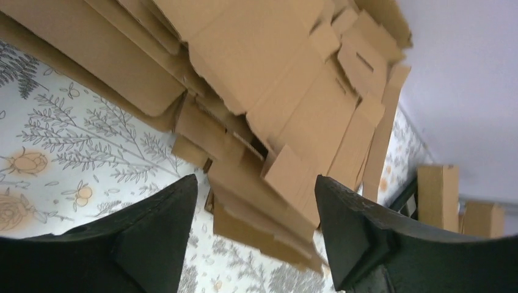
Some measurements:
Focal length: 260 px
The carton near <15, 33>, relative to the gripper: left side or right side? left
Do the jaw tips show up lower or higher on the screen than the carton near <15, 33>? lower
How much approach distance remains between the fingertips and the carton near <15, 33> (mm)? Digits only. 85
